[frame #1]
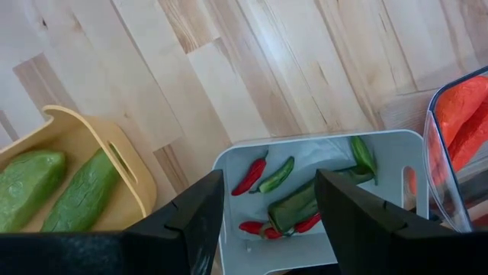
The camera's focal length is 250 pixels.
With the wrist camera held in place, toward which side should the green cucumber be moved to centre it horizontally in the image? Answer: right
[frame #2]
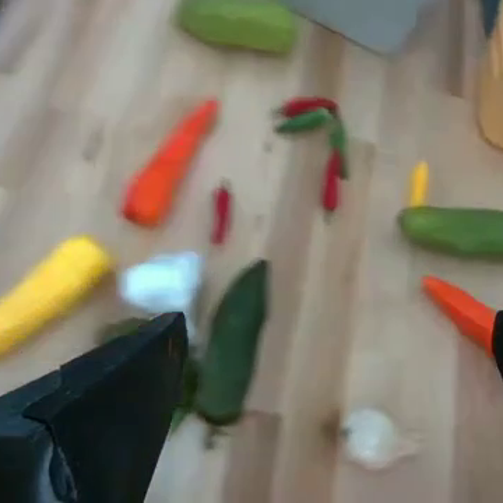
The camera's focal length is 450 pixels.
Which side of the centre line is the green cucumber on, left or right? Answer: right
